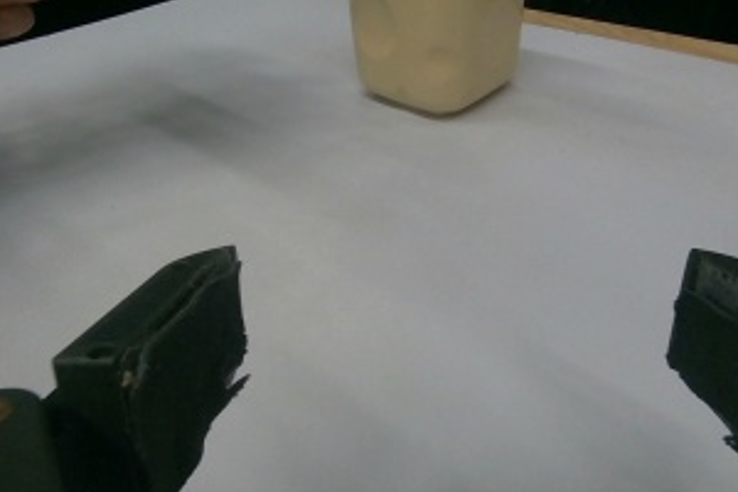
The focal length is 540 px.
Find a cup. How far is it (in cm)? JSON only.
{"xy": [441, 28], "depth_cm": 27.8}
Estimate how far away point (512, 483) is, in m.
0.15
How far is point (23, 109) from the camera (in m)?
0.37
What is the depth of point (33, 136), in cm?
33.2
